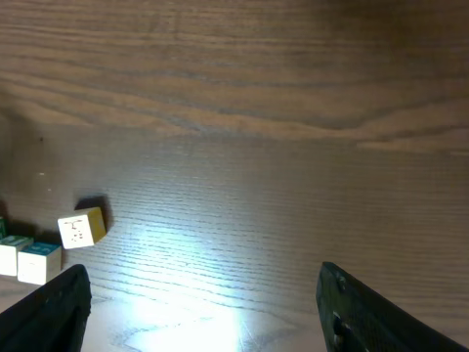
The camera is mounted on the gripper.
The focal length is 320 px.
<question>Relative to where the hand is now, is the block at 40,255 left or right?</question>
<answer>Left, as far as I can tell.</answer>
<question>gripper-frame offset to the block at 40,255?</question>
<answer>Go 6.0 inches to the left, 5.0 inches down and 6.7 inches forward.</answer>
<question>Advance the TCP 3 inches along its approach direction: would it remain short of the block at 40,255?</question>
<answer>Yes.</answer>
